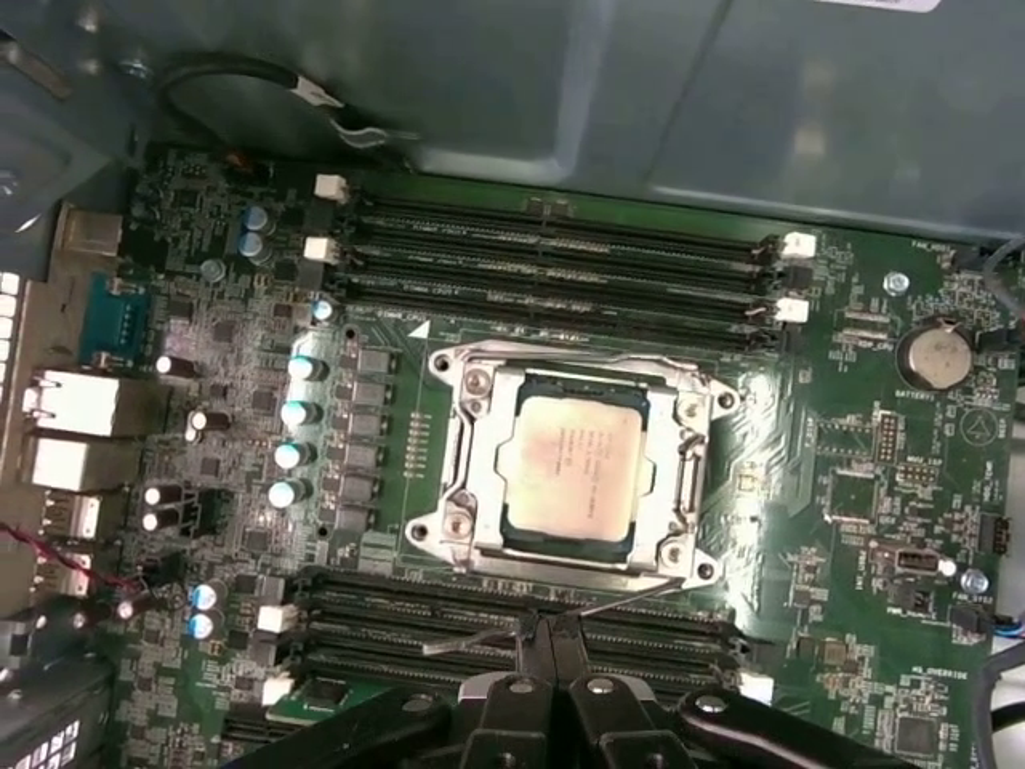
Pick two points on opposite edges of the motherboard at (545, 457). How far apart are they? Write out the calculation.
True span ≈ 28.8 cm
Edge pixels: (143, 457), (1007, 459)
Apparent span = √((1007 - 143)² + (459 - 457)²) = 864 px
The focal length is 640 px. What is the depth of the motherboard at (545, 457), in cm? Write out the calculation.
Depth = focal length · true span / apparent span = 640 · 28.8 / 864 = 21.3 cm
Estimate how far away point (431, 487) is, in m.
0.21
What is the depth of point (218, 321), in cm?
21.3
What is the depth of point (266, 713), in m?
0.20
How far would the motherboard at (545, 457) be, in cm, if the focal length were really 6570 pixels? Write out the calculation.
Depth = focal length · true span / apparent span = 6570 · 28.8 / 864 = 219.0 cm
